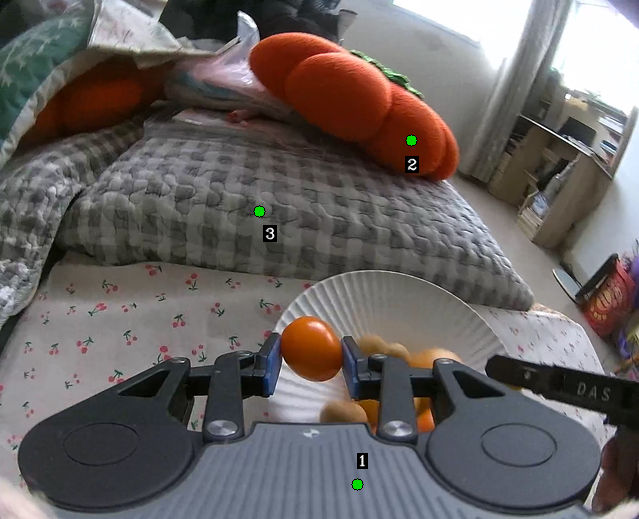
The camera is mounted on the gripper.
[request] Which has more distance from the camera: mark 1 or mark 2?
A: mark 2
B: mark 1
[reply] A: mark 2
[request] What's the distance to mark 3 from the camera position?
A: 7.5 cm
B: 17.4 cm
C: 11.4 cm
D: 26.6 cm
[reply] D: 26.6 cm
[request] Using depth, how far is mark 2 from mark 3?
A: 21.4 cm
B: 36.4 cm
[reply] A: 21.4 cm
